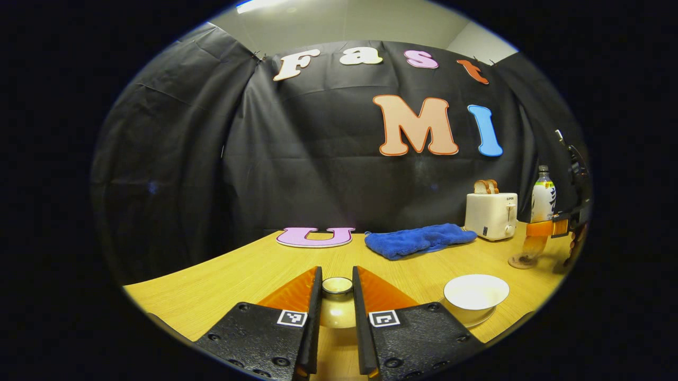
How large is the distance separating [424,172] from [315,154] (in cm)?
44.7

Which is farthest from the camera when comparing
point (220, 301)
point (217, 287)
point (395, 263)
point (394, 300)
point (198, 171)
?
point (198, 171)

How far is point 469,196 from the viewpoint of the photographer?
487 mm

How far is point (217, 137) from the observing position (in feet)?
1.795

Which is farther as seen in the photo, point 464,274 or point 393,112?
point 393,112

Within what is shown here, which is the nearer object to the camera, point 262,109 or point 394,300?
point 394,300

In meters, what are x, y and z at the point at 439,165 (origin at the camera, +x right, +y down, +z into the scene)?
(0.407, -0.127, 0.593)

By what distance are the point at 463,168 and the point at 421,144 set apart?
22.1 centimetres

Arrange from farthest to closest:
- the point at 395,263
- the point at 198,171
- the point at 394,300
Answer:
1. the point at 198,171
2. the point at 395,263
3. the point at 394,300

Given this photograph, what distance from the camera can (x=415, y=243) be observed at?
36.5 cm

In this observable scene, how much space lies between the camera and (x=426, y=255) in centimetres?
35.3

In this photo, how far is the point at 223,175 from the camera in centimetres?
60.6

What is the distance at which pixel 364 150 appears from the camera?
648mm

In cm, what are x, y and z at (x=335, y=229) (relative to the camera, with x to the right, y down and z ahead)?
(-1.4, 17.4, 70.8)

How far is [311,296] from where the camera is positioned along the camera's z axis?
9.7 cm

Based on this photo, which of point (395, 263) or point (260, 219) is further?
point (260, 219)

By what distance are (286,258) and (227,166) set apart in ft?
1.725

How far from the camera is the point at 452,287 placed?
0.416 feet

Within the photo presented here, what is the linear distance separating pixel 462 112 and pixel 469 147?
20.0 centimetres

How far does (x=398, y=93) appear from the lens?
0.605 m

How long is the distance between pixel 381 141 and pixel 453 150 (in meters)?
0.317

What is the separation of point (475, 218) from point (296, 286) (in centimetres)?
58.3

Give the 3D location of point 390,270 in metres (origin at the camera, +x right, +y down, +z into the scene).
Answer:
(0.105, 0.178, 0.300)
